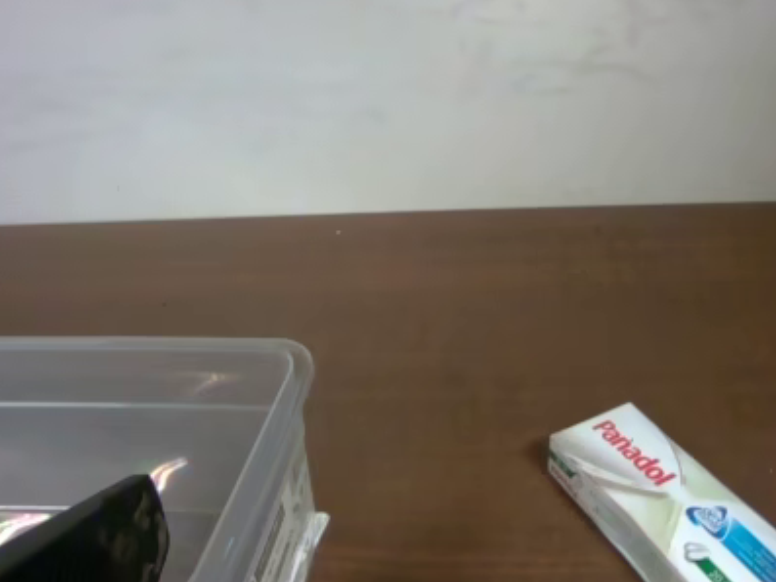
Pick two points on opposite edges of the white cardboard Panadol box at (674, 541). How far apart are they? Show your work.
True span ~ 5.2 cm
Edges: (643, 579), (723, 486)
Apparent span = sqrt((723 - 643)**2 + (579 - 486)**2) = 123 px
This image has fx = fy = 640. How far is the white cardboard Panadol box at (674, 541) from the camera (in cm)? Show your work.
Distance from the camera = focal length * true span / apparent span = 640 * 5.2 / 123 = 27.1 cm
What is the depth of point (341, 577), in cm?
27.7
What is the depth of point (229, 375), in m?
0.26
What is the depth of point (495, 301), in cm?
47.7
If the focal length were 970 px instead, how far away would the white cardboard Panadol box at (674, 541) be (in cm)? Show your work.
Distance from the camera = focal length * true span / apparent span = 970 * 5.2 / 123 = 41.0 cm
